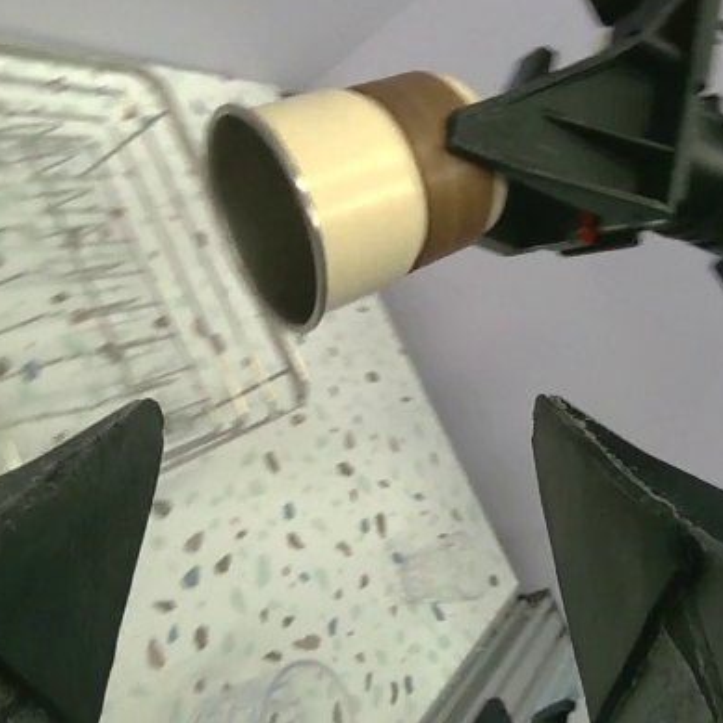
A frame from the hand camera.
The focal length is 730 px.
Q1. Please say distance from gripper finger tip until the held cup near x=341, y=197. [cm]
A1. roughly 8.5 centimeters

